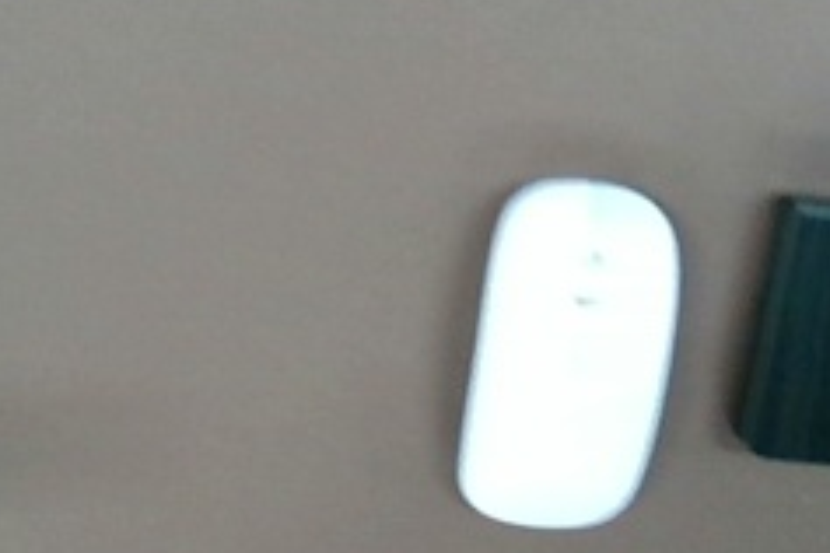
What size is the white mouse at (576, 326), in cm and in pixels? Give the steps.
Physical size ~ 10.9 cm
Opposite edges: (546, 526), (598, 184)
Size in the image = sqrt((598 - 546)**2 + (526 - 184)**2) = 346 px
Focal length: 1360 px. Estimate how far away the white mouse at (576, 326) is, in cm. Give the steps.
Distance = focal length * physical size / size in the image = 1360 * 10.9 / 346 = 42.8 cm
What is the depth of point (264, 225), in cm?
41.7
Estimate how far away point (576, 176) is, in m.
0.42
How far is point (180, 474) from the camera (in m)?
0.44
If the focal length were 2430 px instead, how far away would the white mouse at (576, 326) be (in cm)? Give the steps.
Distance = focal length * physical size / size in the image = 2430 * 10.9 / 346 = 76.6 cm
